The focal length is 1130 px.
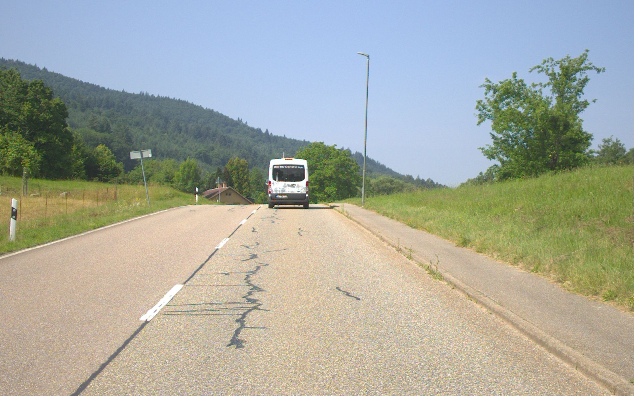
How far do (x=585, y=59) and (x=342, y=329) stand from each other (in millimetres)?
44295

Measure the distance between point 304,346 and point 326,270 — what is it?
8360mm

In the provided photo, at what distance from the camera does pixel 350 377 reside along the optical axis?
28.8ft

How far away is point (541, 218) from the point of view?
23.0 m

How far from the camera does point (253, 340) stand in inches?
430

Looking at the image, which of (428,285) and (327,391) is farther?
(428,285)

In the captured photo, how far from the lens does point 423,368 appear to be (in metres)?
9.22

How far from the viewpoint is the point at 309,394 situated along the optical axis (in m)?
8.23

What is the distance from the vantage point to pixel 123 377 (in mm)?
8901

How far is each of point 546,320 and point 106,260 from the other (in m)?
11.1

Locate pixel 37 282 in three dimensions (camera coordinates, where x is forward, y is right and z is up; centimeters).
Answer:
(1680, -411, -130)

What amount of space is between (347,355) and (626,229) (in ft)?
27.6

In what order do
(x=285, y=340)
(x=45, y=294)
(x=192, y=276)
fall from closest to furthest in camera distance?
1. (x=285, y=340)
2. (x=45, y=294)
3. (x=192, y=276)

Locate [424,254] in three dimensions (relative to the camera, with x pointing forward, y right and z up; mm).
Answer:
(21380, 2072, -1145)

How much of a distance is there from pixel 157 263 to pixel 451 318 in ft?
28.5

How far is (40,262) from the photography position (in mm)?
20243

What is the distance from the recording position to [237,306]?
45.0 feet

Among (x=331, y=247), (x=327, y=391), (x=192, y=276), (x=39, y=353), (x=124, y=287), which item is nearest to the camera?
(x=327, y=391)

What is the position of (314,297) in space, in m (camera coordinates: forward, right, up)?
(14.66, 0.00, -1.33)

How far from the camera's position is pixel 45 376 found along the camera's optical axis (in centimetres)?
890

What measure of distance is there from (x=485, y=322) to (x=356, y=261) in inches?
347

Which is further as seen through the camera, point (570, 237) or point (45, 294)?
point (570, 237)

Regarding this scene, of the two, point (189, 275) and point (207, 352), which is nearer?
point (207, 352)
